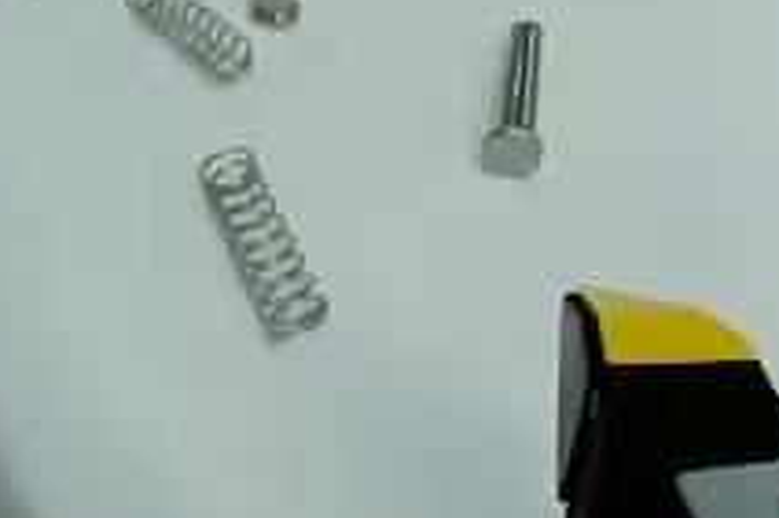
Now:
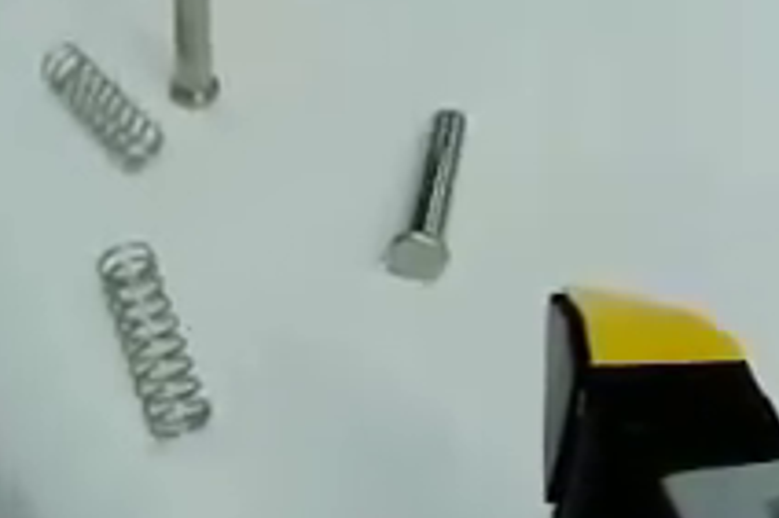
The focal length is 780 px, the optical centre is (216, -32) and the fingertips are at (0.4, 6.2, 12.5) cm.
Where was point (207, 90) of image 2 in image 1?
[288, 11]
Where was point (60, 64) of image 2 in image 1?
out of view
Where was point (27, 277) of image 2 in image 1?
[117, 194]
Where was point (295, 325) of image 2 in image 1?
[398, 224]
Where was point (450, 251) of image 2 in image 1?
[541, 146]
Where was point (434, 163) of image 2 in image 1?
[517, 68]
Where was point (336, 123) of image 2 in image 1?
[416, 38]
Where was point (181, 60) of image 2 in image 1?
out of view
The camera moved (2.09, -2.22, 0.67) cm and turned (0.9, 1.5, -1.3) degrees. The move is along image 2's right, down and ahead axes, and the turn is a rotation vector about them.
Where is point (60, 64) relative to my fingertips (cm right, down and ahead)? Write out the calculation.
Same point in image 1: out of view, so can't triangulate
Depth by eye ≈ 27.2 cm
Right of the camera = (x − centre x) × depth / focal length = (60 − 216) × 27.2 / 780 = -5.4 cm
Down from the camera = (y − centre y) × depth / focal length = (64 − (-32)) × 27.2 / 780 = 3.3 cm
From the fingertips = (right, down, depth) − fingertips = (-5.4, 3.3, 27.2) − (0.4, 6.2, 12.5) = (-5.8, -2.9, 14.7) cm
Would closing now pinch that exact spot? no
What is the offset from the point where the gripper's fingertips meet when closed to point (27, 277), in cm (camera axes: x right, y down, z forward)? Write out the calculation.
Same point in image 1: (117, 194)
Lens distortion: too large to triangulate
Depth by eye ≈ 20.5 cm
Right of the camera ≈ -5.4 cm
Down from the camera ≈ 8.8 cm
From the fingertips = (right, down, depth) − fingertips = (-5.4, 8.8, 20.5) − (0.4, 6.2, 12.5) = (-5.8, 2.6, 8.0) cm
Would closing now pinch that exact spot? no
